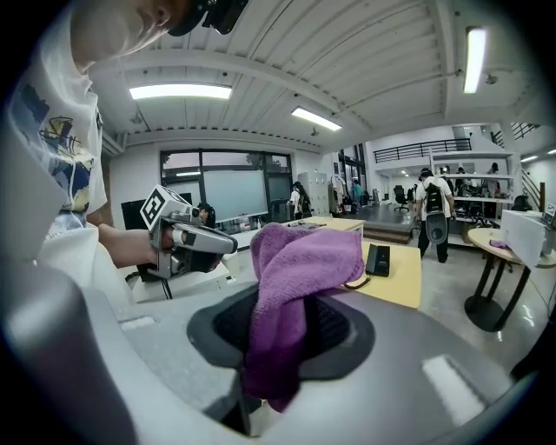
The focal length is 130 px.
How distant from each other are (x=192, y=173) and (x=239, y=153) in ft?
4.308

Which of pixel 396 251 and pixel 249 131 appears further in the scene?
pixel 249 131

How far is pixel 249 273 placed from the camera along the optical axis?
207.0 centimetres

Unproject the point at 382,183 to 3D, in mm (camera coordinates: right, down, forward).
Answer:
(6620, -2412, 7246)

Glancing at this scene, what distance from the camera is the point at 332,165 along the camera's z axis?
4.793 m

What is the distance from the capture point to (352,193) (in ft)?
19.117

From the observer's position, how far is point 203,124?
214.6cm

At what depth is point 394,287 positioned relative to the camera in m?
0.437

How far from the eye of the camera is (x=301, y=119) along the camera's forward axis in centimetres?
248.3

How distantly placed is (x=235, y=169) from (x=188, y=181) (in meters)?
1.202

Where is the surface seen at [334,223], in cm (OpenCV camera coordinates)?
(68.5, 4.4, 165.9)

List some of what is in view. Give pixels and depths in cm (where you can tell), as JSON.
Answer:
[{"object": "cloth", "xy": [296, 287]}, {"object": "telephone", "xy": [377, 259], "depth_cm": 59.0}]

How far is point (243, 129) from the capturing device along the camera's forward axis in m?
2.663

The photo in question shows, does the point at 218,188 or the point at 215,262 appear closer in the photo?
the point at 215,262

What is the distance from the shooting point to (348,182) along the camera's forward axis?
5.825 metres

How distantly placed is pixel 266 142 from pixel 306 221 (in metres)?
2.476

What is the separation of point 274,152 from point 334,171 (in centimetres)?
257.4

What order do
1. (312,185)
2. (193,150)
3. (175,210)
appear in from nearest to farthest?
(175,210) < (193,150) < (312,185)
